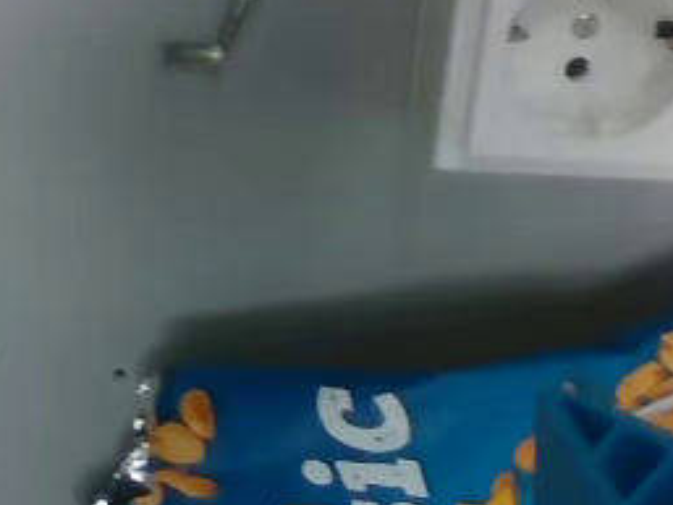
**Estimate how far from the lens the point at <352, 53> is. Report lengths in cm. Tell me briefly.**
In this image, the depth of the point at <352, 53> is roughly 38.8cm.

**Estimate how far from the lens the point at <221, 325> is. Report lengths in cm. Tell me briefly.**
In this image, the depth of the point at <221, 325> is roughly 41.3cm.

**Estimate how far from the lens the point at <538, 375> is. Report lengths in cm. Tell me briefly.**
In this image, the depth of the point at <538, 375> is roughly 37.6cm.

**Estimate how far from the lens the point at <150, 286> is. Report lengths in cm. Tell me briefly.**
In this image, the depth of the point at <150, 286> is roughly 40.7cm.

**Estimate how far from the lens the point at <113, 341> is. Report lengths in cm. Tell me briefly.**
In this image, the depth of the point at <113, 341> is roughly 41.3cm.

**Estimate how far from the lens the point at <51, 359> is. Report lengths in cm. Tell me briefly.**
In this image, the depth of the point at <51, 359> is roughly 41.3cm.

